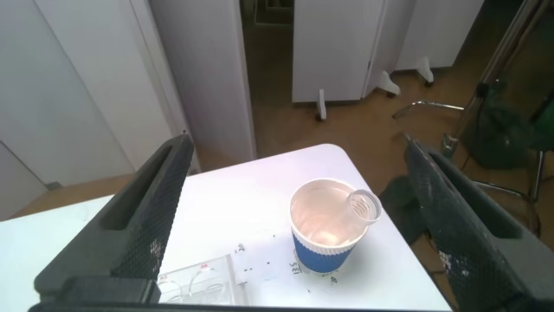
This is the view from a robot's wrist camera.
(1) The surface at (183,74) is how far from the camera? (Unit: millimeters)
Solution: 1083 millimeters
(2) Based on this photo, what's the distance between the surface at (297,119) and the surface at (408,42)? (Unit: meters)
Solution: 0.827 meters
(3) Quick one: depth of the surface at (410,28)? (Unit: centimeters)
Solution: 160.6 centimeters
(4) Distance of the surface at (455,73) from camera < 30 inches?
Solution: no
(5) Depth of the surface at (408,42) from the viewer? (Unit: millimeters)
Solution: 1668 millimeters
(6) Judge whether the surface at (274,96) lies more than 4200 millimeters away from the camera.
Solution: no
